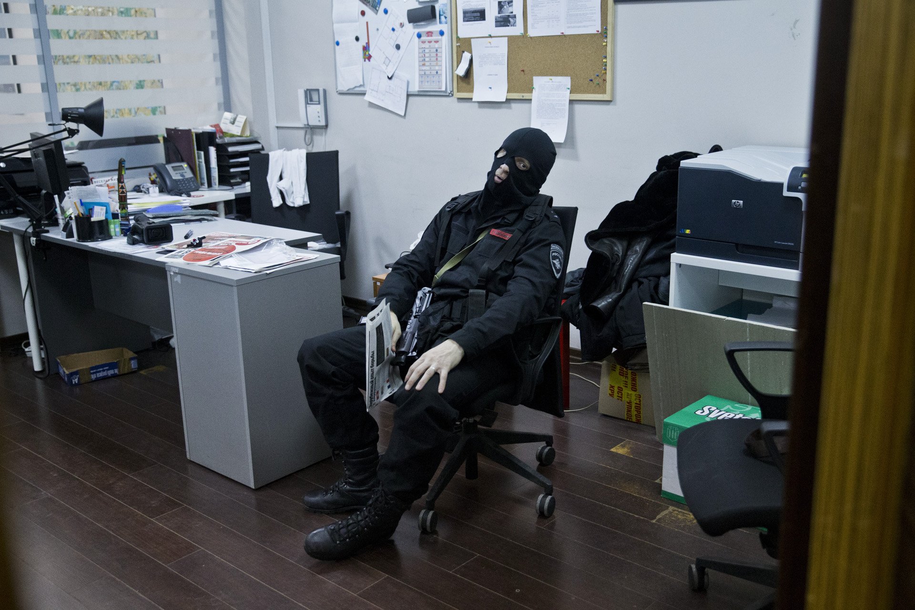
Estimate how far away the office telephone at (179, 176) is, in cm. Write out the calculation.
Edges: (159, 184), (199, 184)
Actual size across the view ≈ 22.7 cm
Apparent size = 199 - 159 = 40 px
Focal length ≈ 770 px
Distance from the camera = focal length × actual size / apparent size = 770 × 22.7 / 40 = 437.0 cm
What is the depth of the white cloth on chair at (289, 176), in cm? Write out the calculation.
Edges: (294, 148), (294, 206)
Actual size across the view ≈ 32.1 cm
Apparent size = 206 - 148 = 58 px
Distance from the camera = focal length × actual size / apparent size = 770 × 32.1 / 58 = 426.2 cm
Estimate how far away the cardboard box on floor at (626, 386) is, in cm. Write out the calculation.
Edges: (627, 348), (627, 420)
Actual size across the view ≈ 29.5 cm
Apparent size = 420 - 348 = 72 px
Distance from the camera = focal length × actual size / apparent size = 770 × 29.5 / 72 = 315.5 cm
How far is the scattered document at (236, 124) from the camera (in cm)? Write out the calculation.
Edges: (219, 125), (248, 124)
Actual size across the view ≈ 18.9 cm
Apparent size = √((248 - 219)² + (125 - 124)²) = 29 px
Distance from the camera = focal length × actual size / apparent size = 770 × 18.9 / 29 = 501.8 cm
